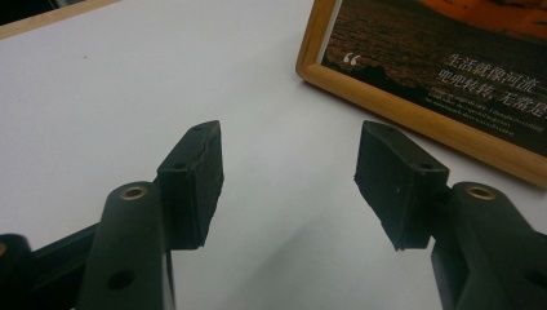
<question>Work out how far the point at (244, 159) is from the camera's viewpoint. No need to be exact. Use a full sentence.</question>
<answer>The distance between the lens and the point at (244, 159) is 0.18 m.</answer>
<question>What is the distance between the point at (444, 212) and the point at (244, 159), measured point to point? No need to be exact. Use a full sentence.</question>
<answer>A straight line from the point at (444, 212) to the point at (244, 159) would be 0.12 m long.</answer>
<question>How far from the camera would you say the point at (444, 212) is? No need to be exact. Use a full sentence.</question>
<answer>The distance from the camera to the point at (444, 212) is 0.07 m.</answer>
